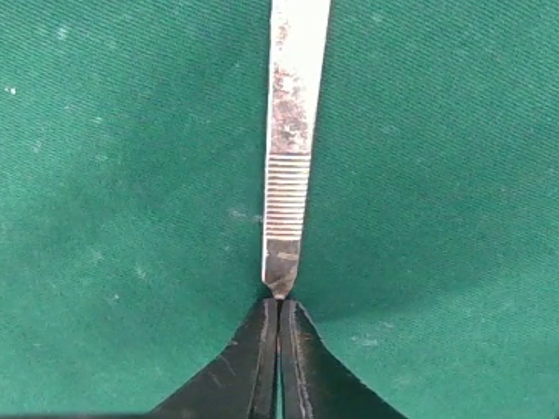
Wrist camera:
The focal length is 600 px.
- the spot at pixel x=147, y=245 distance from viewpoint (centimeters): 13.9
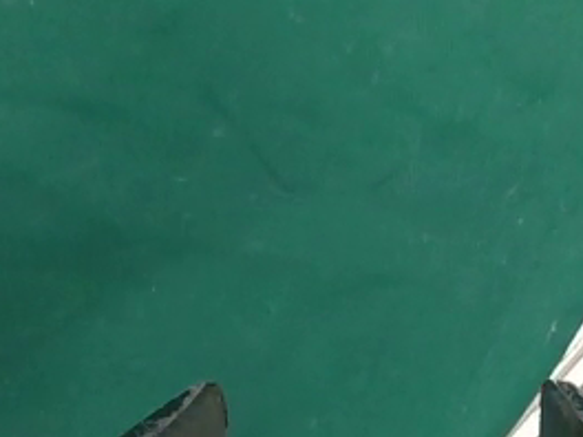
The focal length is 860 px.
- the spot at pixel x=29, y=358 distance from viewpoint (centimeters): 22.0
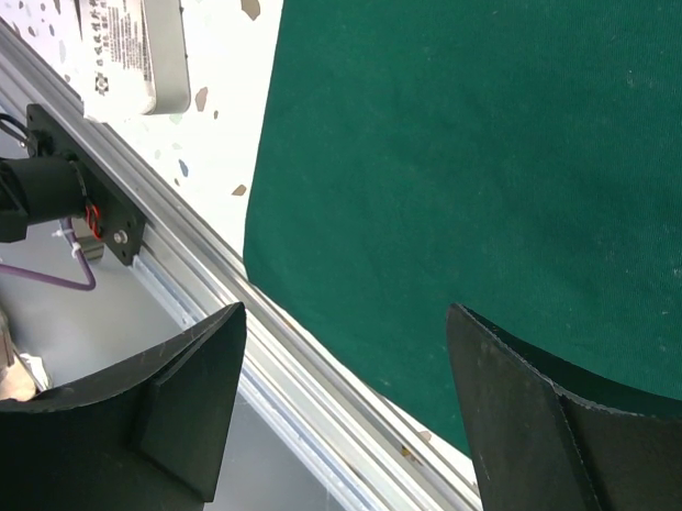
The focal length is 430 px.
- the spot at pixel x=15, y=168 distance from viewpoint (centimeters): 39.1
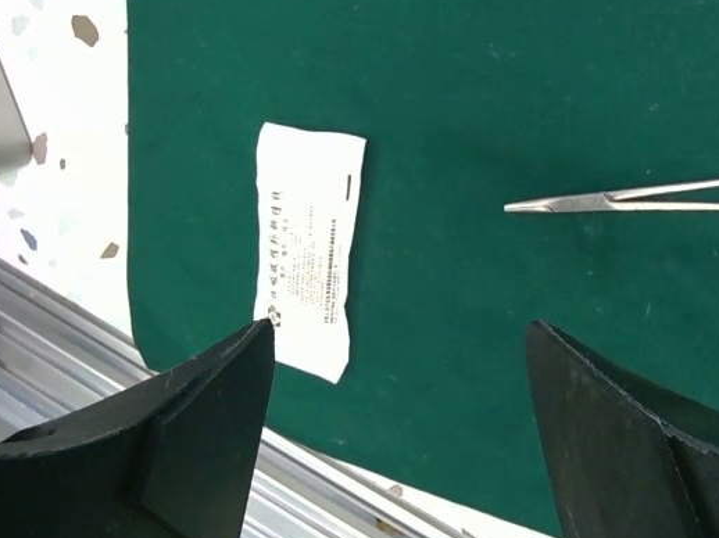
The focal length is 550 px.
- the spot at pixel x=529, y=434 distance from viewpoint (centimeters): 26.4
